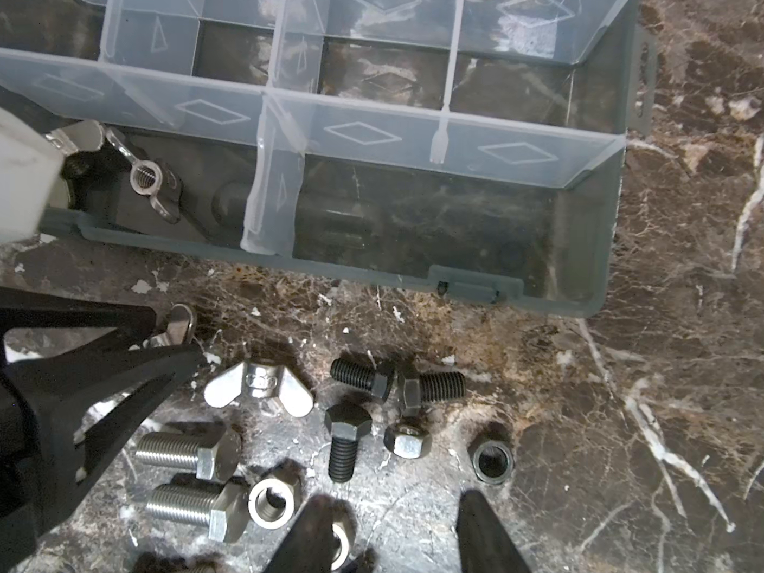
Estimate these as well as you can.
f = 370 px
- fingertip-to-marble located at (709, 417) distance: 19.2 centimetres
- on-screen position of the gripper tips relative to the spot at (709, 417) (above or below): below
